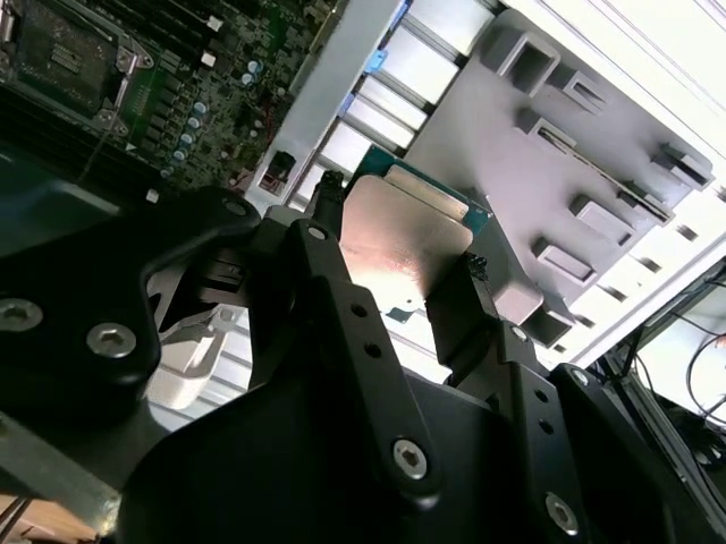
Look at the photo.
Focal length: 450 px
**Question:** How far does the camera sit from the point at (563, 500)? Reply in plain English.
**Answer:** The depth of the point at (563, 500) is 69mm.

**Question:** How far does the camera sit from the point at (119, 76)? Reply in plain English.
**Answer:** The depth of the point at (119, 76) is 310mm.

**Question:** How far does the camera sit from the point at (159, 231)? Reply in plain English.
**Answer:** The depth of the point at (159, 231) is 88mm.

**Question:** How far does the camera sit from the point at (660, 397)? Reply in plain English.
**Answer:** The depth of the point at (660, 397) is 1540mm.

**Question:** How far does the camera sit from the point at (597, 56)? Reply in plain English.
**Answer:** The depth of the point at (597, 56) is 317mm.

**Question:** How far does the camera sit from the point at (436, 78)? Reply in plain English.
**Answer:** The depth of the point at (436, 78) is 330mm.

